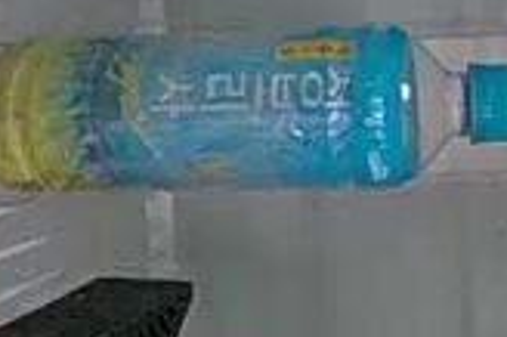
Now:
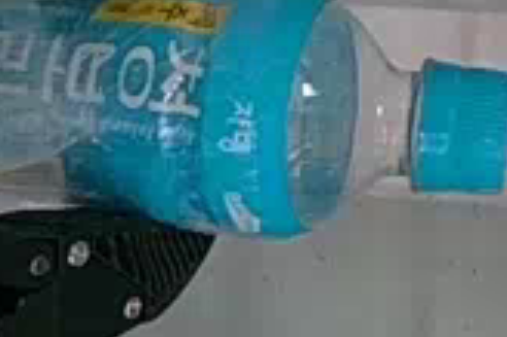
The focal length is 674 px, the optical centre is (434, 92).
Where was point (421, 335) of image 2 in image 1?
[466, 284]
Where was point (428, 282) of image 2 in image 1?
[468, 243]
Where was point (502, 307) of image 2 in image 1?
out of view
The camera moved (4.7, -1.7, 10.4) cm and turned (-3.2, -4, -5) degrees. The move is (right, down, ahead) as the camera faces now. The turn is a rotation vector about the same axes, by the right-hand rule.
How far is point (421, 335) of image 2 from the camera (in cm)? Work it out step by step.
Match in image 1: (466, 284)
Lens distortion: small
With the camera's turn undone = (466, 284) rotated by (3.2, 4, 5) degrees = (497, 249)
Disparity in y = 249 − 335 = -86 px
Pixels from centre = 249 − 92 = 157 px
Depth = (focal length × move down − pixels from centre × move ahead) / disparity = (674 × (-1.7) − 157 × 10.4) / (-86) = (-1145.8 − 1632.8) / (-86) = -2778.6 / (-86) = 32.3 cm
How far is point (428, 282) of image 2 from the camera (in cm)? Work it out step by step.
Match in image 1: (468, 243)
Lens distortion: small
With the camera's turn undone = (468, 243) rotated by (3.2, 4, 5) degrees = (503, 209)
Disparity in x = 503 − 428 = 75 px
Pixels from centre = 503 − 434 = 69 px
Depth = (focal length × move right − pixels from centre × move ahead) / disparity = (674 × 4.7 − 69 × 10.4) / 75 = (3167.8 − 717.6) / 75 = 2450.2 / 75 = 32.7 cm
